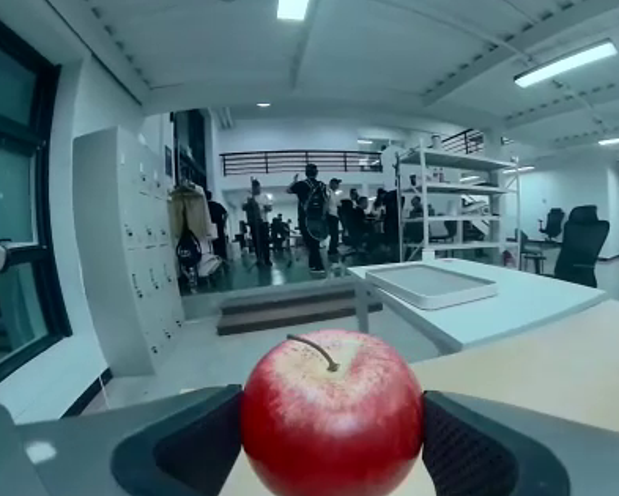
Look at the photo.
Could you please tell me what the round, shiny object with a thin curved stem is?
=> A red apple
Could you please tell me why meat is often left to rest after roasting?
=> Resting helps the meat keep more of its juices when it is cut.
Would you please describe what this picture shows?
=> A gripper holds a red apple in a large indoor workspace with lockers, tables, shelves and several people in the background.
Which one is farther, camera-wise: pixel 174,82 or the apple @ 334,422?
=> pixel 174,82
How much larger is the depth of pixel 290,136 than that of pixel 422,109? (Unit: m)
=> approximately 2.27 m
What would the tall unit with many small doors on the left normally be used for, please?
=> Storing personal belongings
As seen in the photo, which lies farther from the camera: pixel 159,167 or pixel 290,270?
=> pixel 290,270
